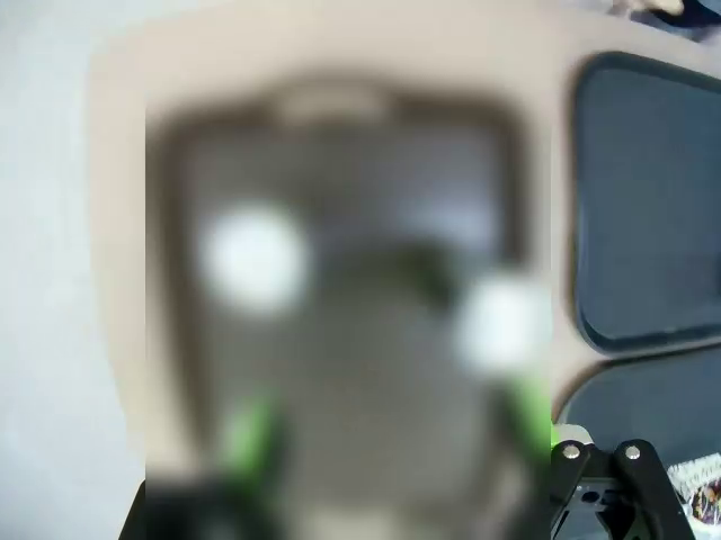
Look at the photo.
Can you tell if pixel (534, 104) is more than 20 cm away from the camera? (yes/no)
Yes
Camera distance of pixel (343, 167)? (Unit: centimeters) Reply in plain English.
From the lens, pixel (343, 167) is about 29.8 cm away.
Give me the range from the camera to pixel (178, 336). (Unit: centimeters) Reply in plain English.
The camera depth at pixel (178, 336) is 32.3 cm.
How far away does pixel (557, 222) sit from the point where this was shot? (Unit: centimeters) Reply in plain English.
The distance between the lens and pixel (557, 222) is 30.3 cm.
